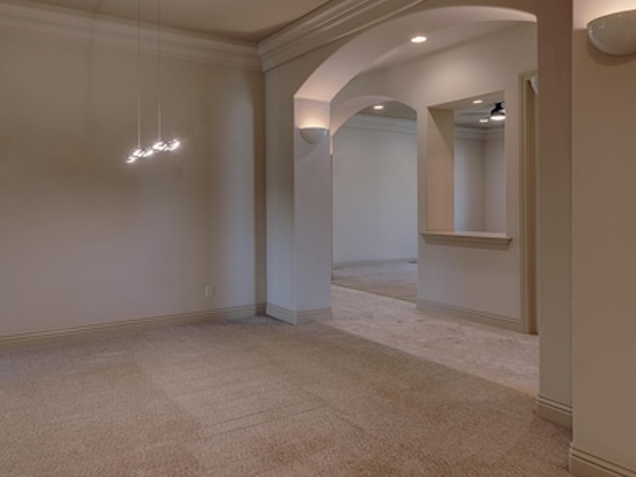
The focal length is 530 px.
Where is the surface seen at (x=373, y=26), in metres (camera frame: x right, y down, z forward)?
(0.45, -1.76, 4.44)

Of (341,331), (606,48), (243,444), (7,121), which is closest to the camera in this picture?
(606,48)

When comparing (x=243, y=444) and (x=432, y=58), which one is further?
(x=432, y=58)

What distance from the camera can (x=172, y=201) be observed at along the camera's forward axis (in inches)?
213

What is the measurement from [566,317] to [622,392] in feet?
2.47

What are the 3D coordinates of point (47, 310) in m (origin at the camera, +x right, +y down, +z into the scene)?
(-2.49, 0.66, 4.77)

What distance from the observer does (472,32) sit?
5.55 metres

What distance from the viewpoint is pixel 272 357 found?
14.6 feet

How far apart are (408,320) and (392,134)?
5999 millimetres

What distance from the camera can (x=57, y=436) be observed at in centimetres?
294

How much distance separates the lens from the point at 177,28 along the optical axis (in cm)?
518

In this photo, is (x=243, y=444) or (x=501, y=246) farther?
(x=501, y=246)

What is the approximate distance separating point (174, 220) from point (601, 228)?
13.2 feet

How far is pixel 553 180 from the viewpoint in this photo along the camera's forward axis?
3213mm

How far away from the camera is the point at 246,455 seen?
2.78m

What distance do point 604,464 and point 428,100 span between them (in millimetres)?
4617

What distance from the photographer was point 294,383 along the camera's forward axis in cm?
384

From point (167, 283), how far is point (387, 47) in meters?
3.15

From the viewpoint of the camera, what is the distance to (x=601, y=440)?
8.40ft

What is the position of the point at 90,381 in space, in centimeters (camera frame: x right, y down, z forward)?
(-167, 105, 383)

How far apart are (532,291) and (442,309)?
1149mm

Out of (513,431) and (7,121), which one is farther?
(7,121)

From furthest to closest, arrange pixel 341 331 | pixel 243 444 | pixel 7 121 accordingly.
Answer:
pixel 341 331 → pixel 7 121 → pixel 243 444
